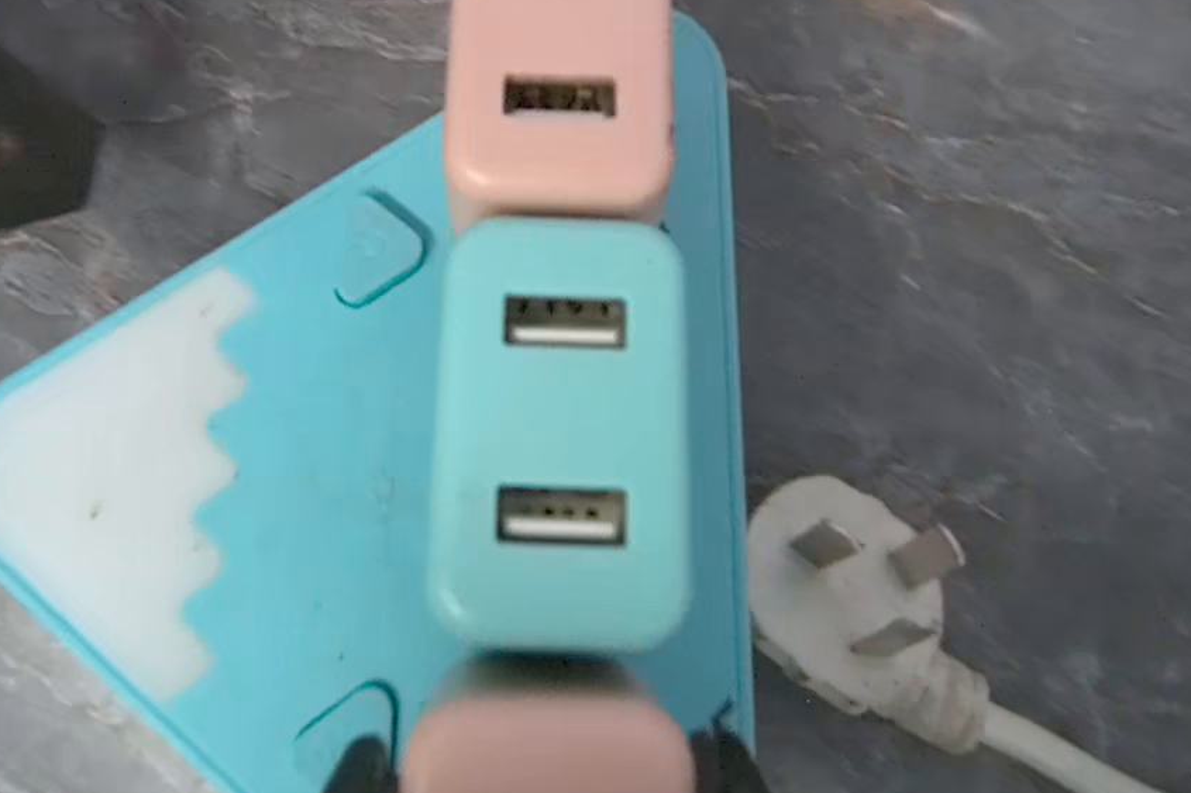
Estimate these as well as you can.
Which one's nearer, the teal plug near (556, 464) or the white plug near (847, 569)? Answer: The nearer one is the teal plug.
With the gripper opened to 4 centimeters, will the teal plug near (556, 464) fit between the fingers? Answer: yes
